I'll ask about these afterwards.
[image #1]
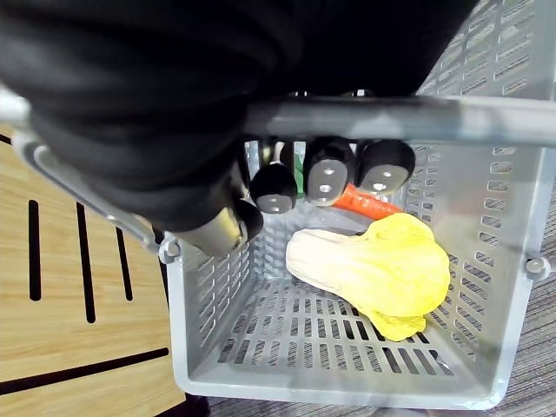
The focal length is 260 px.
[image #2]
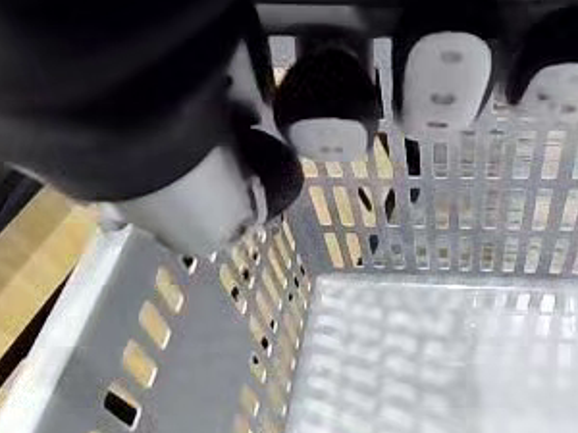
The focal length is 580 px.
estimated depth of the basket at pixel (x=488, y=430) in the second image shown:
32.3 cm.
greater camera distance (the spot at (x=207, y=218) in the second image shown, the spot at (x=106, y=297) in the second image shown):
The spot at (x=106, y=297) in the second image shown.
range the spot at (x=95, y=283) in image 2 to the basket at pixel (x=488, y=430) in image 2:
23.1 cm.
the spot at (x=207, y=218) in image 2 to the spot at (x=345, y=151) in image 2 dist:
2.6 cm.
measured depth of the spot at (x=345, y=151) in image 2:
9.9 cm.
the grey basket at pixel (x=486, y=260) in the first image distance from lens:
22.6 cm.
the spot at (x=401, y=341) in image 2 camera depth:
36.5 cm.
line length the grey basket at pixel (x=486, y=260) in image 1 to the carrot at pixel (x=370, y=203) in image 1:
14.6 cm.
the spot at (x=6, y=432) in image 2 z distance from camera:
16.7 cm.
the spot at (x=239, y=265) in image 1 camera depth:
32.6 cm.
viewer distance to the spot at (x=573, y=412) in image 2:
31.7 cm.
